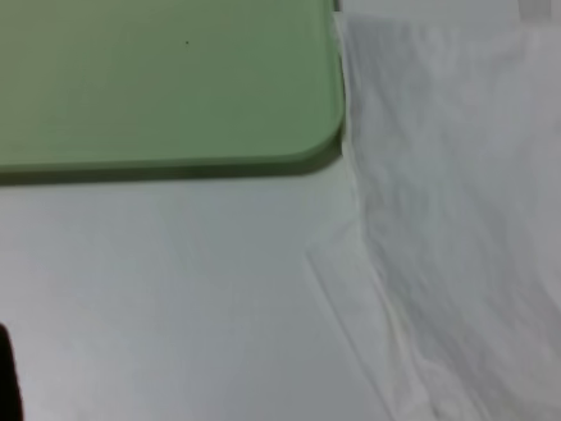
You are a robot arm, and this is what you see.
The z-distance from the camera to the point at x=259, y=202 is 40.3 cm.
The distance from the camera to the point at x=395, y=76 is 43.9 cm.
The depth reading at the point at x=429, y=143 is 41.6 cm.
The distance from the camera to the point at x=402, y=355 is 36.5 cm.
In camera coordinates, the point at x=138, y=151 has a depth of 41.5 cm.
